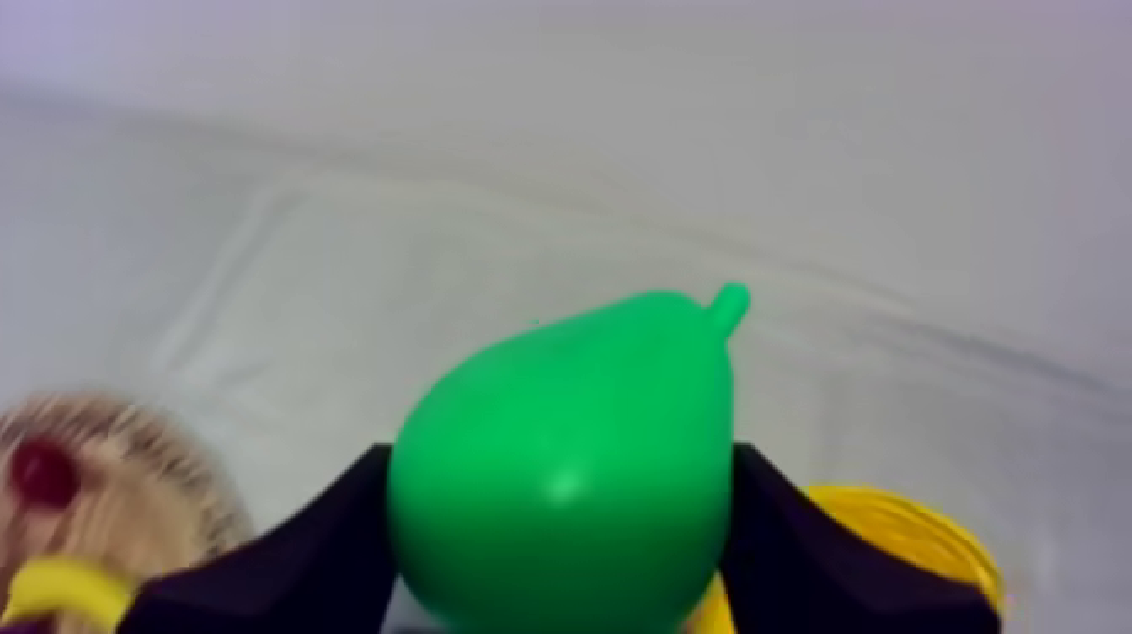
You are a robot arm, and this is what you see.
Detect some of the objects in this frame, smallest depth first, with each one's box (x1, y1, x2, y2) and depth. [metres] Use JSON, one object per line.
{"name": "red toy fruit", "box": [8, 438, 81, 511], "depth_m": 0.287}
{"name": "woven basket", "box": [0, 393, 251, 585], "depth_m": 0.322}
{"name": "yellow bowl", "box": [686, 486, 1004, 634], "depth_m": 0.325}

